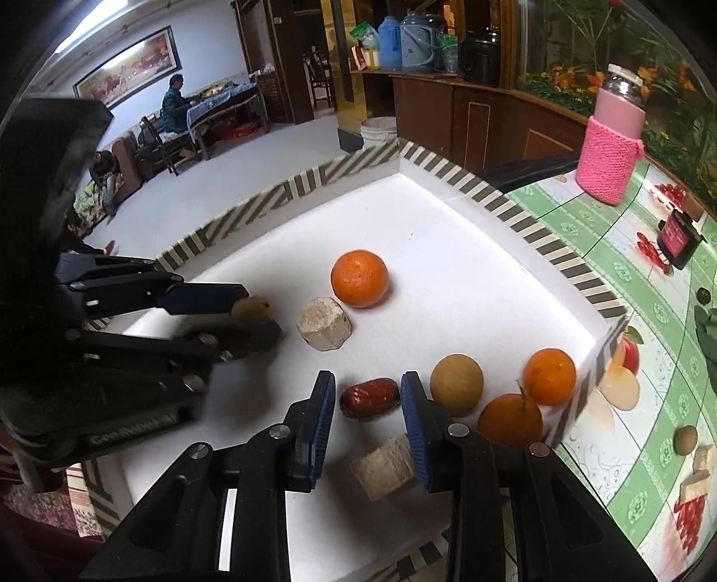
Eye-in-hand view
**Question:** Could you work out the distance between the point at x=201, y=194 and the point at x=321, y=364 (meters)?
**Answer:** 2.533 m

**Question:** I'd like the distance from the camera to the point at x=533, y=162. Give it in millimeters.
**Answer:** 276 mm

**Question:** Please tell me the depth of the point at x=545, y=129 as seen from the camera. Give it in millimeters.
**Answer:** 787 mm

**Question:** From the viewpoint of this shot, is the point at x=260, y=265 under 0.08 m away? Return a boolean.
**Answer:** False

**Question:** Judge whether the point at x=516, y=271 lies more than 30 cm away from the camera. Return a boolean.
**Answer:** False

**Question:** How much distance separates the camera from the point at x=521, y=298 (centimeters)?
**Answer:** 15.6 cm

